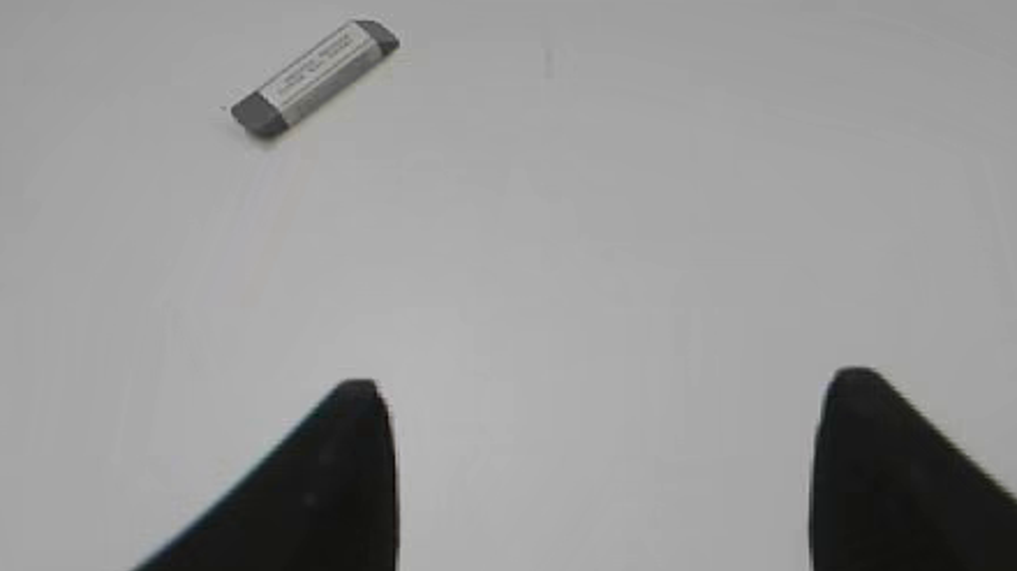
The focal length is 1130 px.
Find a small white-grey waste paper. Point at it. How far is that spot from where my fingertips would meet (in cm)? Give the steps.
Where the fingertips would meet: pixel (608, 465), depth ≈ 12.1 cm
Small white-grey waste paper: pixel (361, 45), depth ≈ 41.6 cm
Forward = object depth - fingertip depth = 41.6 - 12.1 = 29.5 cm
Right of the fingertips ≈ -9.3 cm
Down from the fingertips ≈ -9.2 cm
Straight-line distance = √(forward² + right² + down²) = √(29.5² + (-9.3)² + (-9.2)²) = 32.3 cm
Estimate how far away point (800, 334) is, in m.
0.364
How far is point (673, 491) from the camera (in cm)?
34.2
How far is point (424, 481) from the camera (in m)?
0.347
